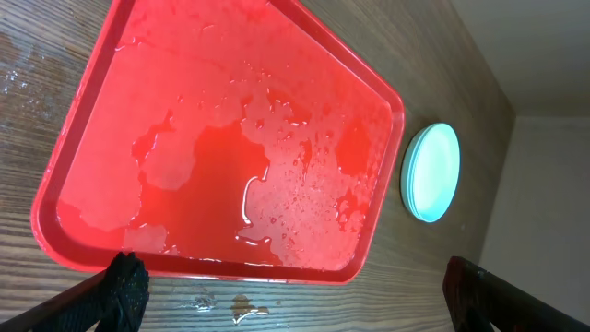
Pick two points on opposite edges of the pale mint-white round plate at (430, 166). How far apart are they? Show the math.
Real size ≈ 17.9 cm
Edge pixels: (422, 219), (437, 123)
Size in pixels = sqrt((437 - 422)^2 + (219 - 123)^2) = 97 px
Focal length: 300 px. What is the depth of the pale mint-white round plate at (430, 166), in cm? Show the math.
Depth = focal length * real size / size in pixels = 300 * 17.9 / 97 = 55.4 cm
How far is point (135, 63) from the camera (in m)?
0.240
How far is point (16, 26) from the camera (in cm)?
19.5
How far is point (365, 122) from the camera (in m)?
0.435
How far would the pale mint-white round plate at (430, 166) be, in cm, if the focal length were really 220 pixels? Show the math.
Depth = focal length * real size / size in pixels = 220 * 17.9 / 97 = 40.6 cm
